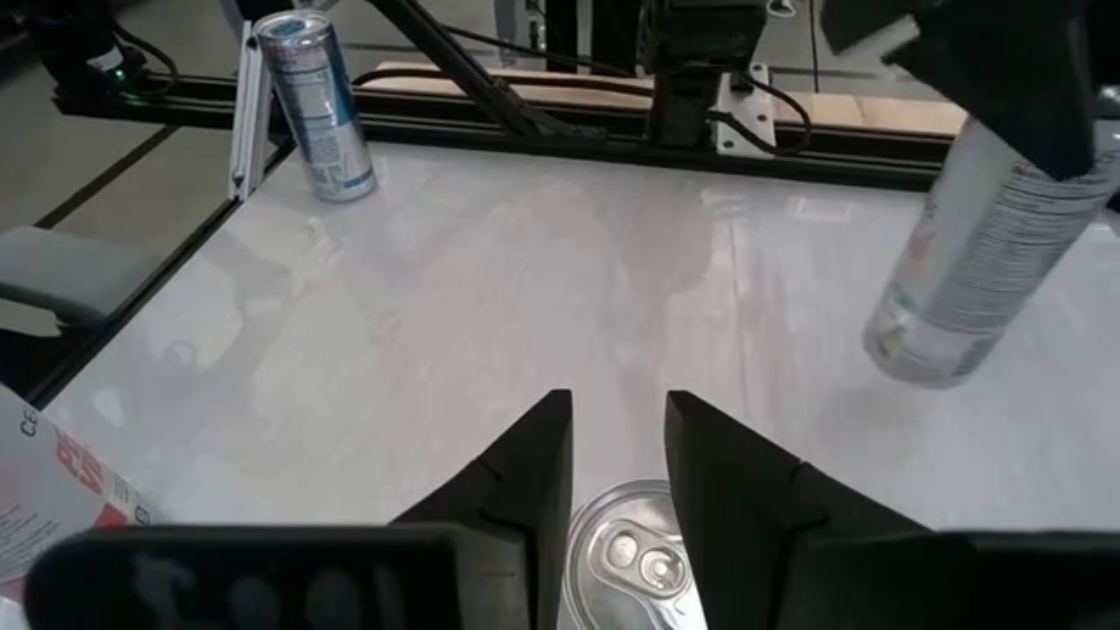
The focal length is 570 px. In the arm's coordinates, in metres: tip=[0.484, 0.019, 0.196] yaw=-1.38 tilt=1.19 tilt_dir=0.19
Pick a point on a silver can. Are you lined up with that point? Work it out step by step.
Silver can: pixel (634, 559)
Where the gripper would land if it went straight down: (607, 567)
Error right in the image ≈ 0.007 m
Error up in the image ≈ 0.002 m
Image right, in the arm's axes = (cos(yaw), sin(yaw)) = (cos(-1.38), sin(-1.38)) = (0.190, -0.982)
Image up, in the arm's axes = (-sin(yaw), cos(yaw)) = (0.982, 0.190)
Move = error right · image right + error up · image up = 0.007 · (0.190, -0.982) + 0.002 · (0.982, 0.190) = (0.003, -0.006) m
Goal = tip + move = (0.484, 0.019) + (0.003, -0.006) = (0.487, 0.013) m
Distance to move = √(0.003² + (-0.006)²) = 0.007 m
Lined up (within 0.02 m)? 0.007 < 0.02, so yes
